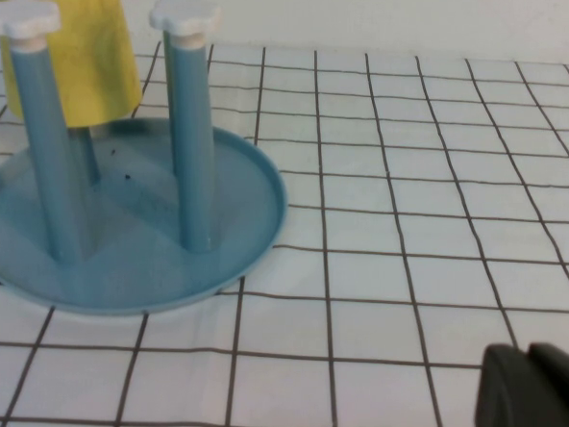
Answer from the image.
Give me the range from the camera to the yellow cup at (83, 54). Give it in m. 0.313 meters.
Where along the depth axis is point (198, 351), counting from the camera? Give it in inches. 11.3 inches.
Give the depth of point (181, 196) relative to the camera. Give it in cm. 31.4 centimeters.
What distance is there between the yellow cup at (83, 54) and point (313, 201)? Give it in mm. 161 millimeters.
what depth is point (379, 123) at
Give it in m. 0.458 meters.
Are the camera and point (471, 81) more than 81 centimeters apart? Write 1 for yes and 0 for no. 0
